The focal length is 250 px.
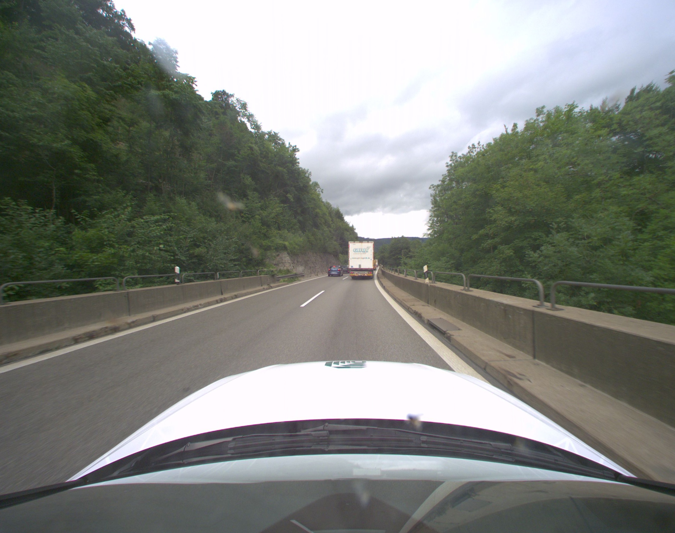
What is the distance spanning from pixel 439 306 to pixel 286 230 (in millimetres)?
27054

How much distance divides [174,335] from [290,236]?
79.2ft

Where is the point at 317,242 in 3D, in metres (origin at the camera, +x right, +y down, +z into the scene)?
(-4.08, -3.61, 41.73)

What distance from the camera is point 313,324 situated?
22.2 ft

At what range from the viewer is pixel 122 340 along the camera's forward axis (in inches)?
212

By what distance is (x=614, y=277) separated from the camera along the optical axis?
9.22 meters

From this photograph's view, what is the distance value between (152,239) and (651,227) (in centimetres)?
2291

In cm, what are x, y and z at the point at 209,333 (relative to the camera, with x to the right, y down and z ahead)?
(-314, 161, 597)

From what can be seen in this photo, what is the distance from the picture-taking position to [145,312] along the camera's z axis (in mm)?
7616

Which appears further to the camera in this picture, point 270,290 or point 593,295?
point 270,290

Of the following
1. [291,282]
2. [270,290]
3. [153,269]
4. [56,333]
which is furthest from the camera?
[291,282]

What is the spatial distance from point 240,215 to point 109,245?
16935 mm

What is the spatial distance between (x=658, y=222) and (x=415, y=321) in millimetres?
11228

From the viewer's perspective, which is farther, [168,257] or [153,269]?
[168,257]

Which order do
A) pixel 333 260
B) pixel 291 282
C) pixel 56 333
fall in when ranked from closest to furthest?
1. pixel 56 333
2. pixel 291 282
3. pixel 333 260

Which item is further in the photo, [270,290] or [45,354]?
[270,290]

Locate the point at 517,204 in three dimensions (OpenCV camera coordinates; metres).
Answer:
(9.51, -3.27, 13.72)

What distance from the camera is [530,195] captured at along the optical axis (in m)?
14.4

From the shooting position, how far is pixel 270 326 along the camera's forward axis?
6.52 m

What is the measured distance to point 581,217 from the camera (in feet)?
42.3

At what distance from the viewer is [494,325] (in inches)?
182

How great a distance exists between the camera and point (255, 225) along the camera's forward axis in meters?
26.1

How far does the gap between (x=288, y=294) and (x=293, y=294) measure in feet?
0.97
